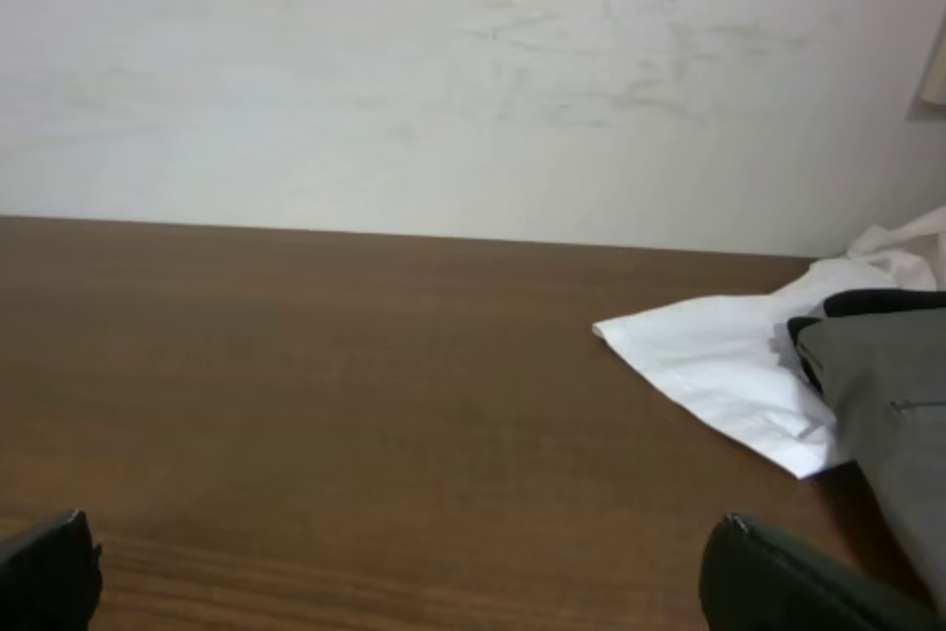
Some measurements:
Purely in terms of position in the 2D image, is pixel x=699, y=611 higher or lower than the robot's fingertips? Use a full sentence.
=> Pixel x=699, y=611 is lower in the 2D image.
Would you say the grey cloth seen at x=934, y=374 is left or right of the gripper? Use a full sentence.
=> Compared with the jaws, the grey cloth seen at x=934, y=374 is off to the right.
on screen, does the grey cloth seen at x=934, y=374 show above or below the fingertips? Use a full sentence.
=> The grey cloth seen at x=934, y=374 appears above the fingertips in the camera image.
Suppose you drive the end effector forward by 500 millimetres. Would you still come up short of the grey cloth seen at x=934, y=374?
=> no
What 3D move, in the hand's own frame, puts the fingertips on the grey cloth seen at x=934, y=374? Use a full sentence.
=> The fingertips will meet the grey cloth seen at x=934, y=374 after a gripper-frame move of 290 millimetres to the right, 110 millimetres down and 234 millimetres forward.
